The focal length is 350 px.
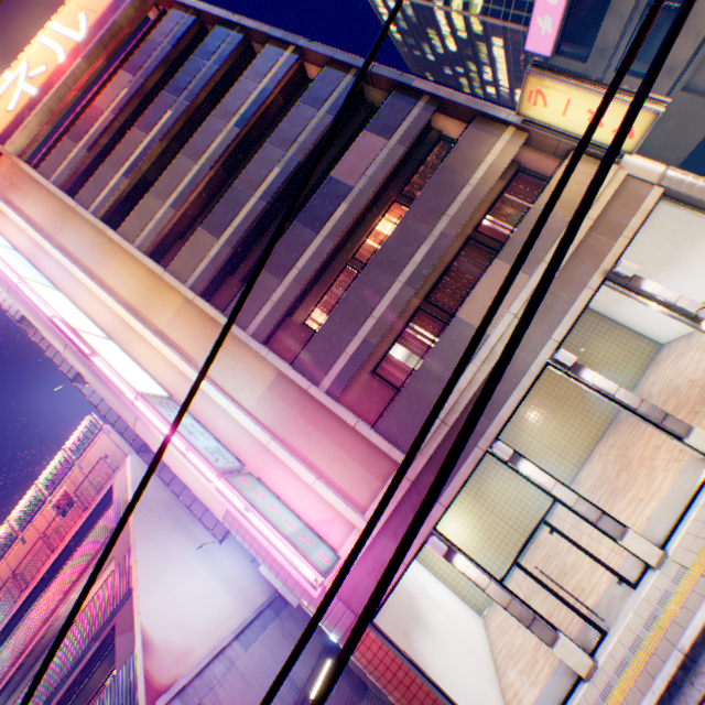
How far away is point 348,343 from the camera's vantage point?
10.5 metres

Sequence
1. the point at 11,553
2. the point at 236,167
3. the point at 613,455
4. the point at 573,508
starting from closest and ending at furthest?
the point at 573,508 → the point at 613,455 → the point at 236,167 → the point at 11,553

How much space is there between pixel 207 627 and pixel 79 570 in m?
7.18

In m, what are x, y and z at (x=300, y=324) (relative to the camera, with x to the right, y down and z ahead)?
(-1.88, -1.01, 12.63)

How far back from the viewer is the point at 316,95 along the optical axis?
13.1 metres

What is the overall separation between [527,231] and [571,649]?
406 inches

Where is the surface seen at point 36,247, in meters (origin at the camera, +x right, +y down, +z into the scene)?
(-13.27, -4.42, 14.82)

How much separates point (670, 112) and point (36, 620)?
3672 centimetres

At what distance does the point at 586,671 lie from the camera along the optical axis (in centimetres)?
769

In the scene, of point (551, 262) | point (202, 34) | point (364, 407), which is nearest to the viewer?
point (551, 262)

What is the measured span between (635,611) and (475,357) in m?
6.47

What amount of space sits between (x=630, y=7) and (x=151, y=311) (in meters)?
23.0

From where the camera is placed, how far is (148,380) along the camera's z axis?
36.6ft

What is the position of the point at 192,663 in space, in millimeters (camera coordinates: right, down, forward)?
(-4685, 9097, 10305)

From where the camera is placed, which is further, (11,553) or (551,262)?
(11,553)

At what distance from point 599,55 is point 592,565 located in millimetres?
21964

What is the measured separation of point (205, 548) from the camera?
1501cm

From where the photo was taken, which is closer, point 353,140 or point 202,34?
point 353,140

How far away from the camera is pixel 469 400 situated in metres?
9.56

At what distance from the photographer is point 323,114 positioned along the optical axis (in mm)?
12836

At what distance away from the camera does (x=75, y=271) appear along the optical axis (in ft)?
44.4

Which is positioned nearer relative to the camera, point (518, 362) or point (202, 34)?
point (518, 362)

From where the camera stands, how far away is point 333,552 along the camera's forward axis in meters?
8.94
